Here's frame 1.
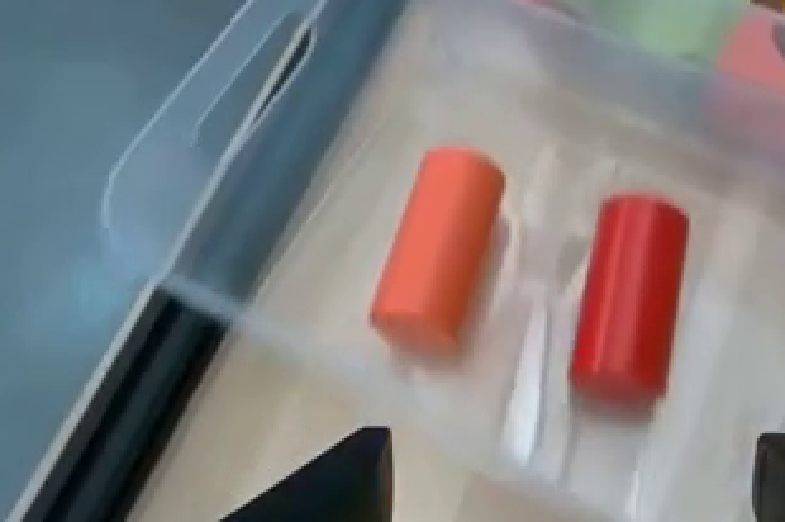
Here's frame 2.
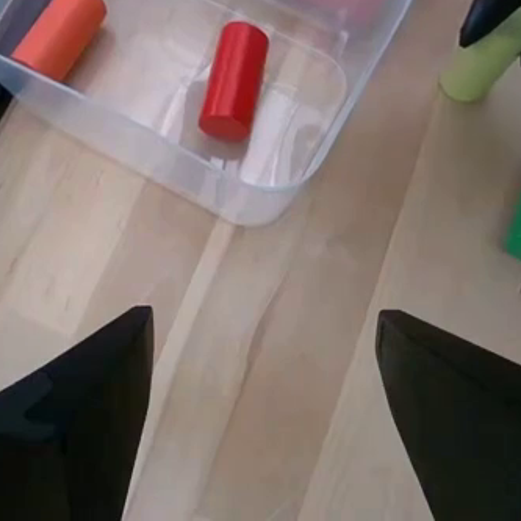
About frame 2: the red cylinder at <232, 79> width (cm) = 2.9
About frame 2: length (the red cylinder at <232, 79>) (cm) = 6.6
